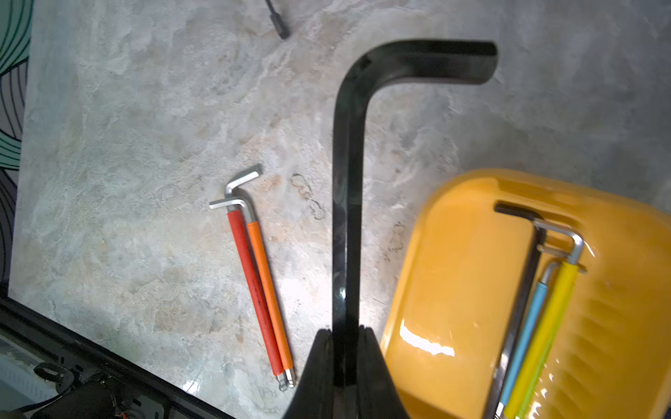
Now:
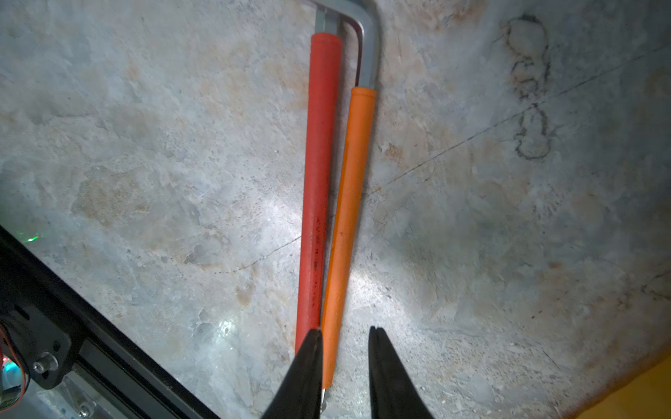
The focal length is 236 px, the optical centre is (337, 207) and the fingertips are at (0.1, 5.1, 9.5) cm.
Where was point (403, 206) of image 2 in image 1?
[287, 259]
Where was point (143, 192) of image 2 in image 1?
[183, 304]
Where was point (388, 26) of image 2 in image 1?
[253, 196]
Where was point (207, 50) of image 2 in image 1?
[195, 231]
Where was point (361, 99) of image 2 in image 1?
[252, 226]
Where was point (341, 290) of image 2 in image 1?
[275, 310]
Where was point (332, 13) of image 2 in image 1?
[231, 205]
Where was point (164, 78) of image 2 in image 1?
[181, 249]
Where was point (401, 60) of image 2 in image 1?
[262, 205]
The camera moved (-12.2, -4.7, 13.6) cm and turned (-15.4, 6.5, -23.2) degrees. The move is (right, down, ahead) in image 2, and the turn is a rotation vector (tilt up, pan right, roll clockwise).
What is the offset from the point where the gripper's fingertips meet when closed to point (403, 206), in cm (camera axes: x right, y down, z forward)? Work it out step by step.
Same point in image 1: (287, 259)
Lens distortion: small
With the camera's turn undone = (287, 259) rotated by (15.4, -6.5, 23.2) degrees = (255, 167)
Disparity in x = 255 - 403 = -148 px
Pixels from centre = 255 - 337 = -82 px
Depth = (focal length * move right - pixels from centre * move ahead) / disparity = (236 * (-12.2) - (-82) * 13.6) / (-148) = (-2879.2 - (-1115.2)) / (-148) = -1764 / (-148) = 11.9 cm
Right of the camera = (x - centre x) * depth / focal length = (403 - 337) * 11.9 / 236 = 3.3 cm
Down from the camera = (y - centre y) * depth / focal length = (206 - 207) * 11.9 / 236 = -0.1 cm
Offset = (right, down, depth) - fingertips = (3.3, -0.1, 11.9) - (0.1, 5.1, 9.5) = (3.2, -5.2, 2.4) cm
If I closed now, would that point be between the fingertips? no
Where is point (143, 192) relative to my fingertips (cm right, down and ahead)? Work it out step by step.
Same point in image 1: (183, 304)
Lens distortion: small, but non-square pixels can throw off triangulation
Depth: about 14.7 cm
Right of the camera = (x - centre x) * depth / focal length = (143 - 337) * 14.7 / 236 = -12.1 cm
Down from the camera = (y - centre y) * depth / focal length = (192 - 207) * 14.7 / 236 = -0.9 cm
Offset = (right, down, depth) - fingertips = (-12.1, -0.9, 14.7) - (0.1, 5.1, 9.5) = (-12.2, -6.0, 5.2) cm
If I closed now, would that point be between the fingertips? no
